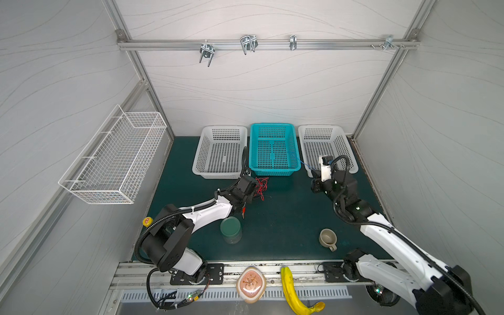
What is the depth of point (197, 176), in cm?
102.7
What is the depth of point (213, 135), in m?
1.19
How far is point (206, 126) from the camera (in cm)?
113.8
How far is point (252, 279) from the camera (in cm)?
71.6
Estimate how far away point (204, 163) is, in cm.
107.4
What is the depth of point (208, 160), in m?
1.11
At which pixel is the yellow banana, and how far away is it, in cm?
(288, 285), 67.9 cm
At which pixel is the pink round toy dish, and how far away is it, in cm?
(251, 284), 70.4 cm
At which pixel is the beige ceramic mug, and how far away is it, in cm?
(328, 237), 84.1 cm
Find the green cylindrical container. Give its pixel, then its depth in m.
(231, 231), 0.752 m
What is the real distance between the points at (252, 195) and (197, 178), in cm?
37.5
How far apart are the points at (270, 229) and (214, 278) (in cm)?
29.6
